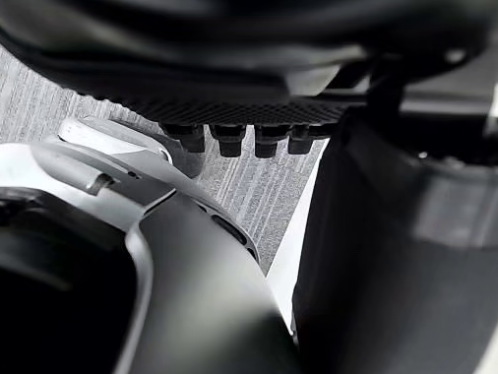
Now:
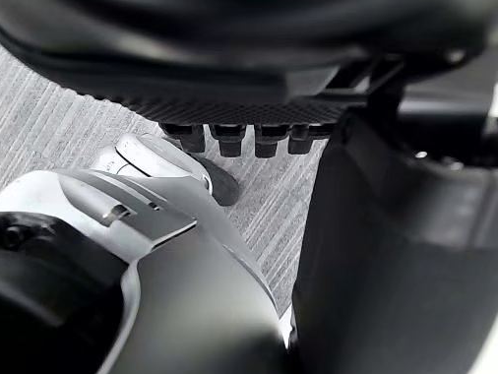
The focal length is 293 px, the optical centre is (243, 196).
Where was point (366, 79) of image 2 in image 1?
on the gripper
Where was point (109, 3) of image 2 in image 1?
on the gripper
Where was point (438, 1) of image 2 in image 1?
on the gripper
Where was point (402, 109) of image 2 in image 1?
on the gripper
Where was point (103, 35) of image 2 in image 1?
on the gripper
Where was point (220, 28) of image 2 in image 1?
on the gripper
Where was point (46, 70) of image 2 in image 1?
on the gripper
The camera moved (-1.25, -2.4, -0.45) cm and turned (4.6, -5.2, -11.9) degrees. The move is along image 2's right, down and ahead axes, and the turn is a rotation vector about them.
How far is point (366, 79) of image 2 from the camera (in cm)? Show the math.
Match in image 1: it moves with the camera, so can't triangulate
Estimated depth ≈ 5.7 cm
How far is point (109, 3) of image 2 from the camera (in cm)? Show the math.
Match in image 1: it moves with the camera, so can't triangulate
Estimated depth ≈ 4.6 cm
